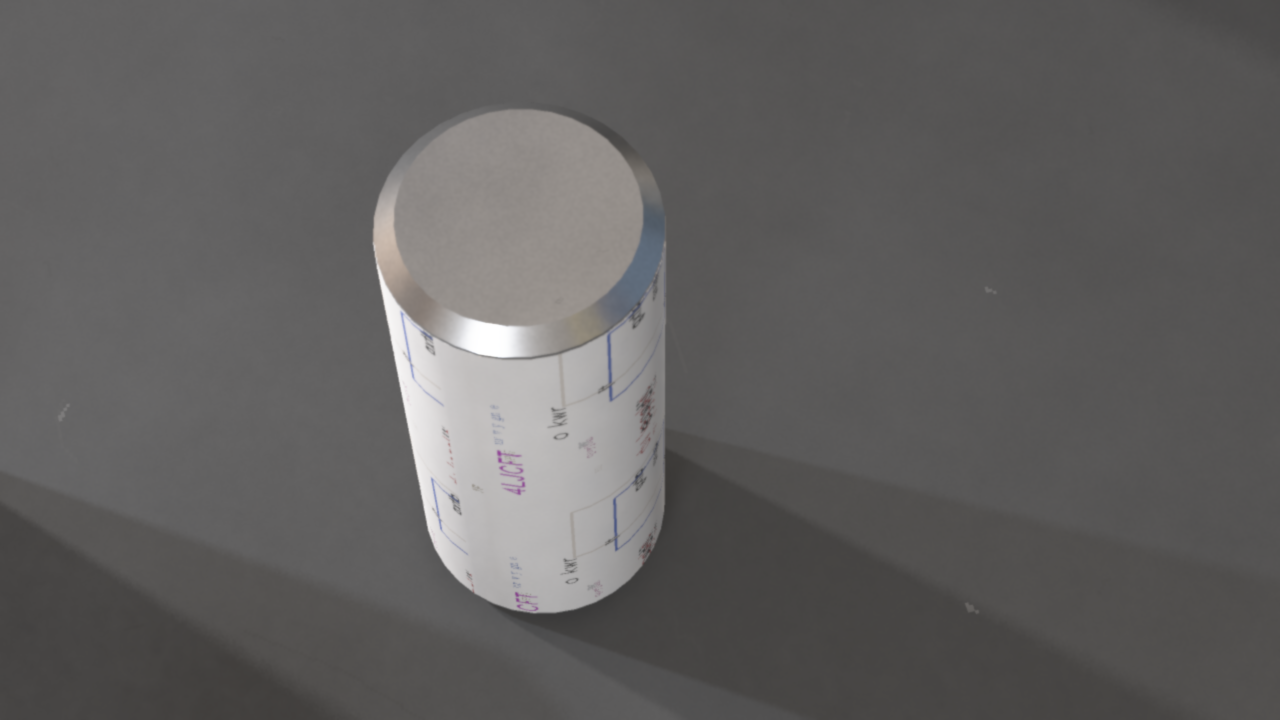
Q: Which is farther from the spot the photo was taken from, the spot at (1030, 372) or the spot at (469, 282)?
A: the spot at (1030, 372)
Q: Along the viewing direction, how far away is the spot at (412, 426), in inches? No need to be exact.
A: approx. 21 inches
Q: How much distance separates the camera from the can @ (530, 349), in inches? No need to be exact.
A: approx. 19 inches
Q: What distance separates the spot at (429, 326) from the camera, in inches? No need to be exact.
A: approx. 19 inches
Q: Which one is more in the foreground, the spot at (717, 52) or the spot at (514, 522)?
A: the spot at (514, 522)
